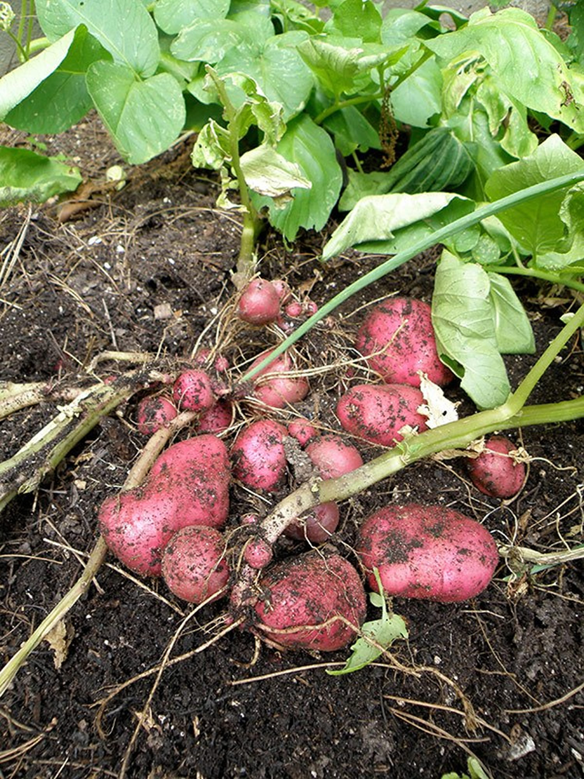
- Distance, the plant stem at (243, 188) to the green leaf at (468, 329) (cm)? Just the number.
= 19.2
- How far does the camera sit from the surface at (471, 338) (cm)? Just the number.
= 58.5
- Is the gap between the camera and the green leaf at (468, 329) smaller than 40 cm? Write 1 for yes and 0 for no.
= 0
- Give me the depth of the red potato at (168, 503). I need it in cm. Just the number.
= 50.9
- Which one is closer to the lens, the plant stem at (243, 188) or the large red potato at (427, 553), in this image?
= large red potato
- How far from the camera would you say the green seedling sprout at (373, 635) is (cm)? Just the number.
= 46.6
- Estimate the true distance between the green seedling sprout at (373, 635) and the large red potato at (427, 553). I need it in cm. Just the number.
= 6.5
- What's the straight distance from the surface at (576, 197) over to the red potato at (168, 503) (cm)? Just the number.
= 31.3
